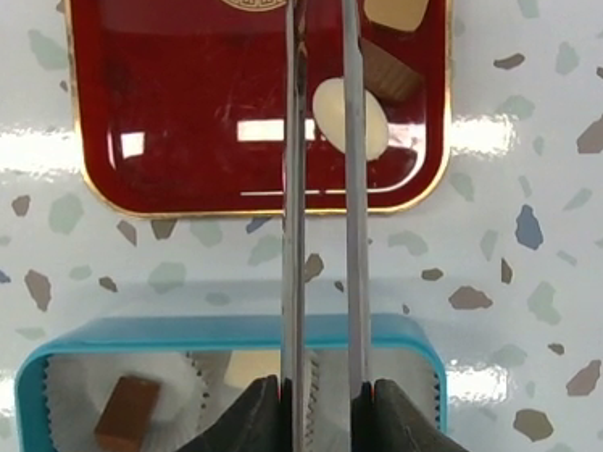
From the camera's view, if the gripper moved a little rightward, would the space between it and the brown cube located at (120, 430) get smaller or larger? larger
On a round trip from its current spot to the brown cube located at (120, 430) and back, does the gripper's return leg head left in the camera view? no
